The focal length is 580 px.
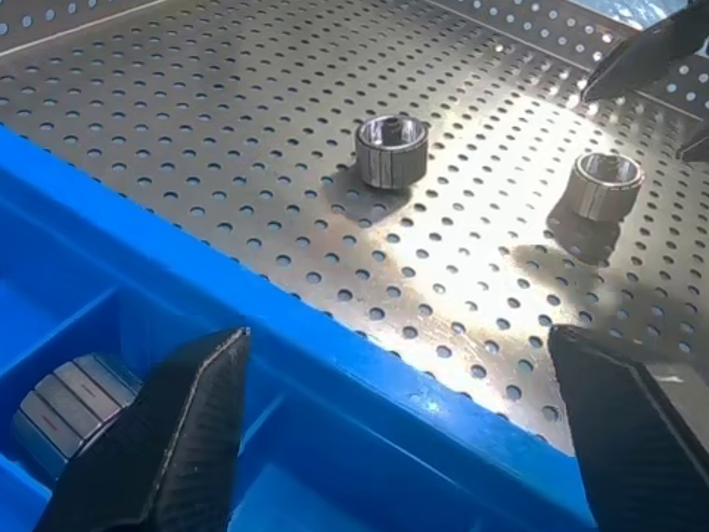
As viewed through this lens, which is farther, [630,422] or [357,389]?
[357,389]

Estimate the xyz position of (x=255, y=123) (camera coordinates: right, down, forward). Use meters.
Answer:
(-0.054, -0.077, 0.315)

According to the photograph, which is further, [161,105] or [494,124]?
[494,124]

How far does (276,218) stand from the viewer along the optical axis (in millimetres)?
263

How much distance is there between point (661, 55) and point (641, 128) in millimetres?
115

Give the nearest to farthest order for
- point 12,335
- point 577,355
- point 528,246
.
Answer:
1. point 577,355
2. point 12,335
3. point 528,246

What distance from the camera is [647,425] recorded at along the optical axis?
72mm

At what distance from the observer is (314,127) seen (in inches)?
12.77

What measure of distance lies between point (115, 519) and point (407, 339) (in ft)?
0.58

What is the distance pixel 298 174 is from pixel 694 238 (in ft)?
0.74

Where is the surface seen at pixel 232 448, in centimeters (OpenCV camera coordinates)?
(-1.9, 2.8, 8.8)

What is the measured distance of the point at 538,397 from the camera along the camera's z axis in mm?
222

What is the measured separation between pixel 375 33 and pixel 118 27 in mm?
178

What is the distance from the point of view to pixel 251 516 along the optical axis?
0.504ft

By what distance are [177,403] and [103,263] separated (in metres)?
0.10

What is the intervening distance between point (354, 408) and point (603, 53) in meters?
0.43

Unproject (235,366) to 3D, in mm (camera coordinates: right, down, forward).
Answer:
(-20, 16, 93)

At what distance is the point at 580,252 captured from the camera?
29.6 cm

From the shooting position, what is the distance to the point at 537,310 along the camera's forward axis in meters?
0.26

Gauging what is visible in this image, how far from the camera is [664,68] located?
1.041 feet

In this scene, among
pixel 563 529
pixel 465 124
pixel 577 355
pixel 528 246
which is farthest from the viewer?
pixel 465 124

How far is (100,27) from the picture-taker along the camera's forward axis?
35.4 cm

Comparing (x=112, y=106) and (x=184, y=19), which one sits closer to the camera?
(x=112, y=106)
